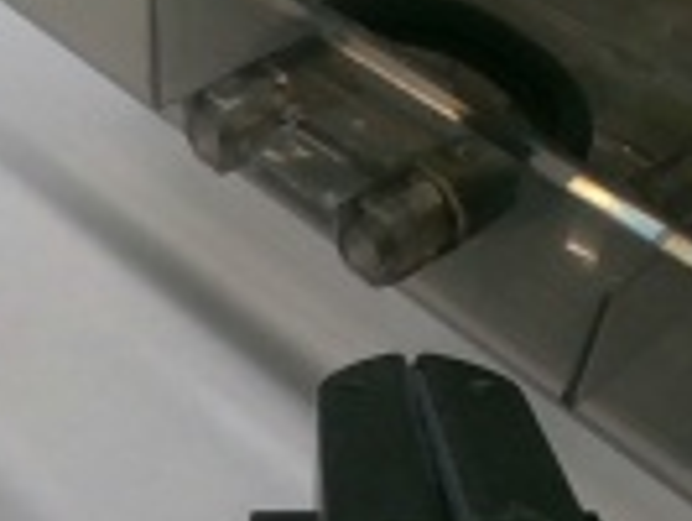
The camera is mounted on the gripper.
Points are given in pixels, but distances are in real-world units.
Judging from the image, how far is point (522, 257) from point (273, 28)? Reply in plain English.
Best guess: 4 cm.

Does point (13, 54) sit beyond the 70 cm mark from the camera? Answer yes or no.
No.

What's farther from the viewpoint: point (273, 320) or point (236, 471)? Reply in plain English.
Point (273, 320) is the farther one.

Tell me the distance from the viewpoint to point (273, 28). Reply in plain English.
13 cm.

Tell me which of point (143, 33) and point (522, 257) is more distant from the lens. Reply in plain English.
Point (143, 33) is deeper.

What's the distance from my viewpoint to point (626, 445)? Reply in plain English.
The depth is 12 cm.

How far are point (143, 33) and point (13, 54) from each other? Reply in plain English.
Just about 15 cm.

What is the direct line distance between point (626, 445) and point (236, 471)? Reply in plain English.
I'd say 9 cm.

